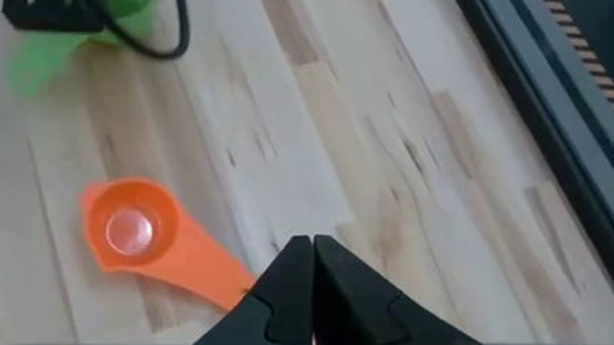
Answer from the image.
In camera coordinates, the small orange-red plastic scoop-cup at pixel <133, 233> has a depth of 0.30 m.
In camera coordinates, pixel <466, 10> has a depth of 0.51 m.
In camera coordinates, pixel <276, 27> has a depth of 0.42 m.
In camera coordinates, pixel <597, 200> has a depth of 0.45 m.
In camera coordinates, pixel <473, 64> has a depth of 0.49 m.
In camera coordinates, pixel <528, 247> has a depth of 0.42 m.
